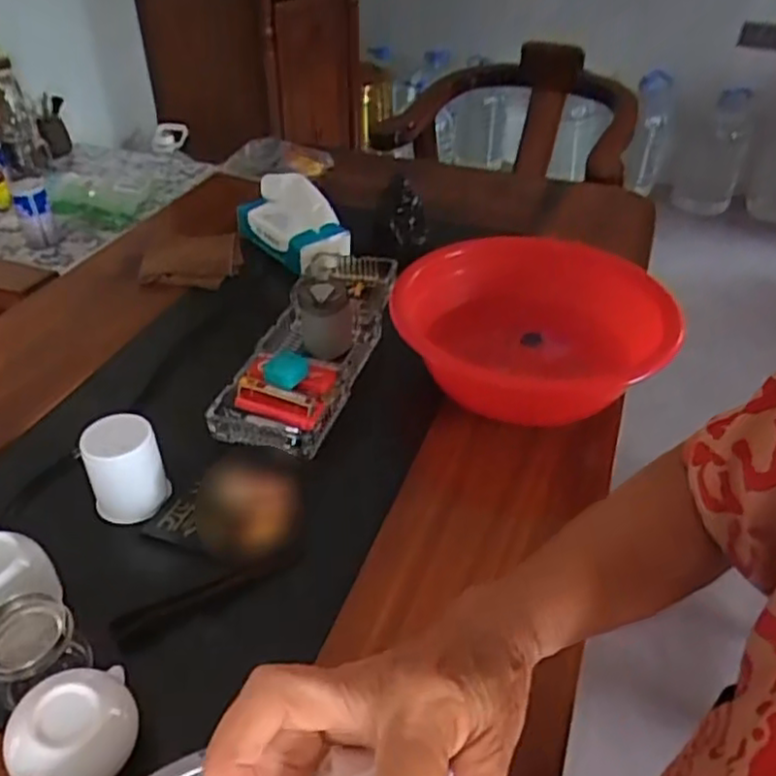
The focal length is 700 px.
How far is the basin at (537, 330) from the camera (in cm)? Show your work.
Opposite edges: (390, 319), (685, 330)
Actual size ≈ 33.7 cm
Size in pixels = √((685 − 390)² + (330 − 319)²) = 295 px
Depth = focal length × actual size ÷ size in pixels = 700 × 33.7 ÷ 295 = 80.0 cm
